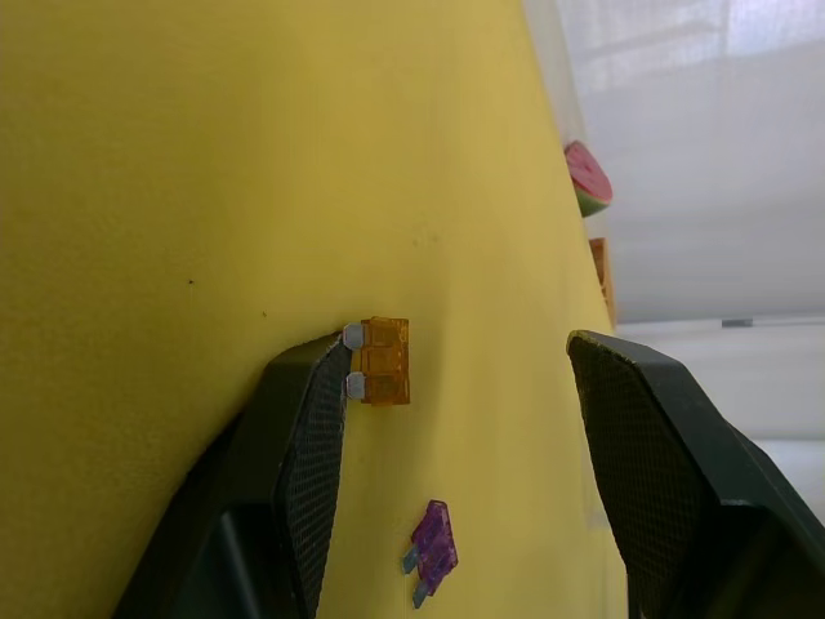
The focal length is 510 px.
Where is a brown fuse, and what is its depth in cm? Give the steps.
Location: (386, 361)
Opposite edges: (375, 317), (378, 405)
Apparent size = sqrt((378 - 375)**2 + (405 - 317)**2) = 88 px
Real size ~ 1.6 cm
Depth = focal length * real size / apparent size = 510 * 1.6 / 88 = 9.3 cm
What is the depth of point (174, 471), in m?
0.065
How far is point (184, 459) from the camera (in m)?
0.066
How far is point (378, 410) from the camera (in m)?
0.109
